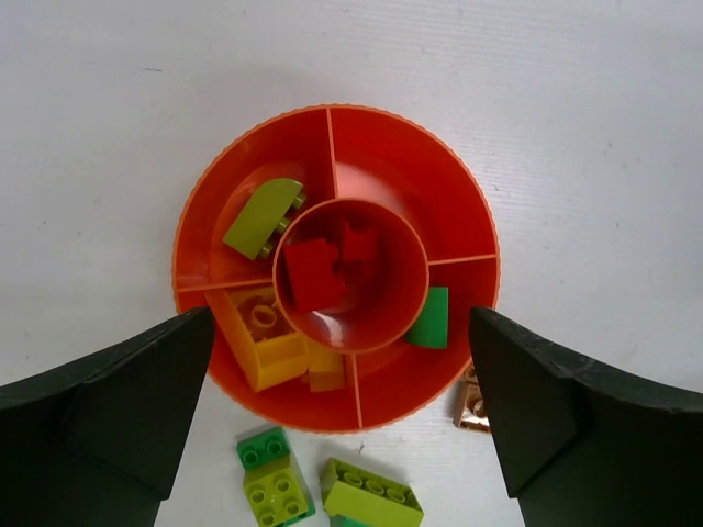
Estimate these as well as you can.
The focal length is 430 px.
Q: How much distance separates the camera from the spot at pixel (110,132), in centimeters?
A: The camera is 26.1cm from the spot at pixel (110,132).
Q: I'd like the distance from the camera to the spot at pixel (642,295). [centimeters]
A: It's 32.4cm away.
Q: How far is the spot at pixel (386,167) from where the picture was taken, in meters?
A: The spot at pixel (386,167) sits about 0.254m away.
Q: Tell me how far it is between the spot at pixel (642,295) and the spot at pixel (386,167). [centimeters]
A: My estimate is 22.7cm.
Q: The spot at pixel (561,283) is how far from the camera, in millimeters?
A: Approximately 313mm.
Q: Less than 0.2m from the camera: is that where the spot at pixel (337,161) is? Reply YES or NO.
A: NO
